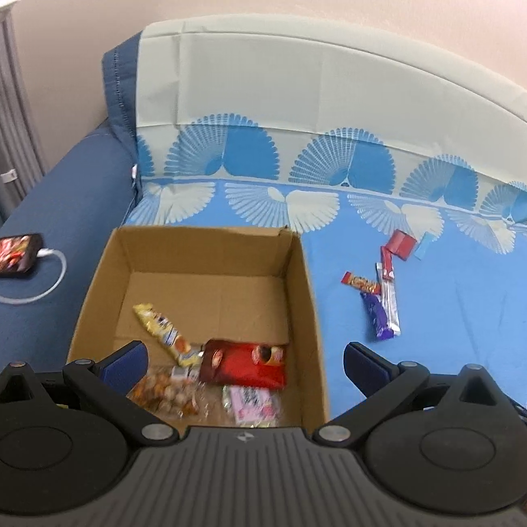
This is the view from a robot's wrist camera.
The way the red packet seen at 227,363 must go, vertically in the frame, to land at the phone is up.
Moving the phone over to the red packet requires a horizontal shift in the frame to the right.
If the robot picked up the cardboard box seen at 232,284, it would carry it to the phone by moving it to the left in the frame.
Along the camera's depth axis, the phone relative to the cardboard box seen at 232,284 is closer.
